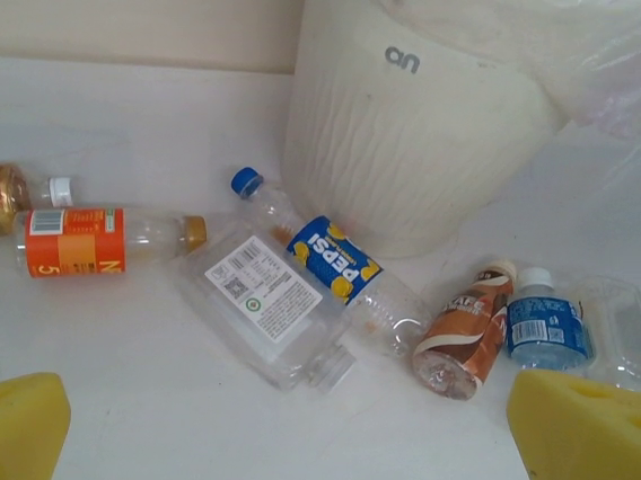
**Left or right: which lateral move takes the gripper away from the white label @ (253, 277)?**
right

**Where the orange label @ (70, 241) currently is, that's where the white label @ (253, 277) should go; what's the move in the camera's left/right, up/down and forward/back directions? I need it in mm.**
150 to the left, 31 up and 17 back

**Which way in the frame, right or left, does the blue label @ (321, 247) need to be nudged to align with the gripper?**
left

